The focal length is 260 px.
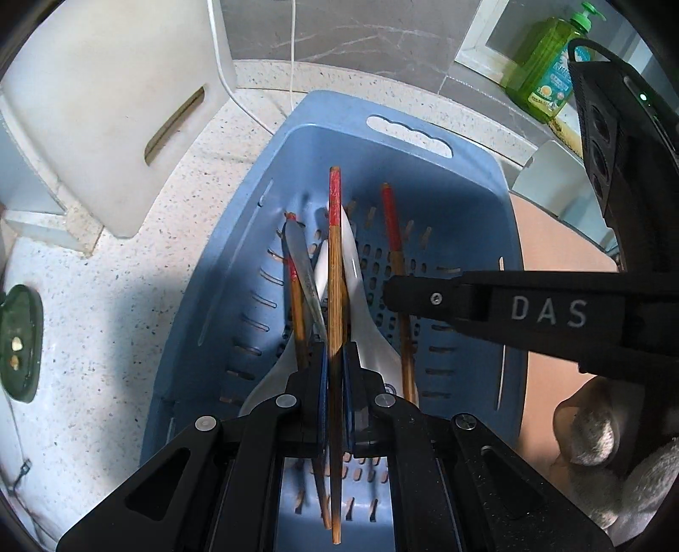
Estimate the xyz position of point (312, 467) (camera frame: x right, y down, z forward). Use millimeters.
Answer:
(-14, 124, 142)

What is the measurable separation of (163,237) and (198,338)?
131mm

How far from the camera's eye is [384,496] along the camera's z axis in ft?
0.465

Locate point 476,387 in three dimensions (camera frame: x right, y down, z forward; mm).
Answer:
(93, 68, 141)

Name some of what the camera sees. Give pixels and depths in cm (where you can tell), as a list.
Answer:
- metal blade (301, 267): 17.7 cm
- blue slotted basket (467, 178): 16.6 cm
- green soap bottle (547, 71)

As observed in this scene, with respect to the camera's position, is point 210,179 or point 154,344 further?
point 210,179

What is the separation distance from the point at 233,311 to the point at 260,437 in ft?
0.331

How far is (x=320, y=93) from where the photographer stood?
6.97 inches

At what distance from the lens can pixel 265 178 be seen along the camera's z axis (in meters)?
0.144

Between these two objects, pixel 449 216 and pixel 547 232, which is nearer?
pixel 449 216

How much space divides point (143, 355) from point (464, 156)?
0.982 ft

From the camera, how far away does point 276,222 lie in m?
0.187

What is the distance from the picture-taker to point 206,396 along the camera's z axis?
0.127 meters

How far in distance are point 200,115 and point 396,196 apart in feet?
0.815

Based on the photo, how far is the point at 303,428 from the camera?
7.0 cm

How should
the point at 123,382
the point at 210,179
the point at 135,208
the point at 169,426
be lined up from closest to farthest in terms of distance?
1. the point at 169,426
2. the point at 123,382
3. the point at 135,208
4. the point at 210,179

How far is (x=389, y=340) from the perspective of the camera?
188 millimetres

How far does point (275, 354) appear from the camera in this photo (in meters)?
0.172
